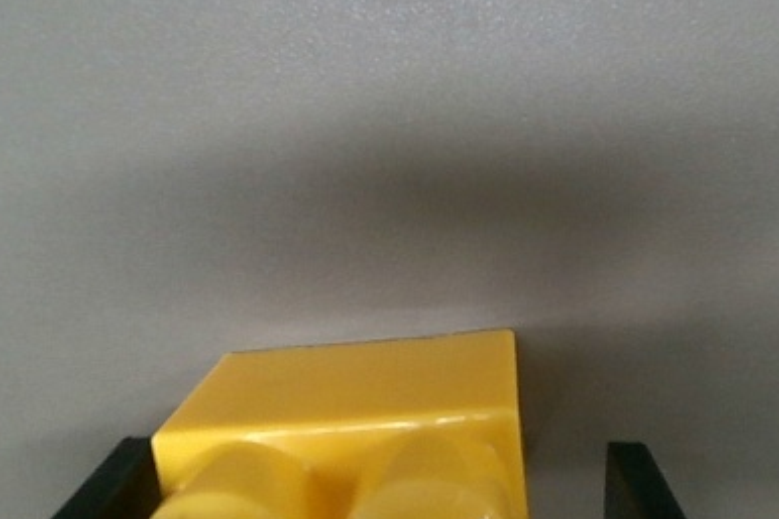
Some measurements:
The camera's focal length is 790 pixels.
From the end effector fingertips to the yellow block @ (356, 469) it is 3.6cm.
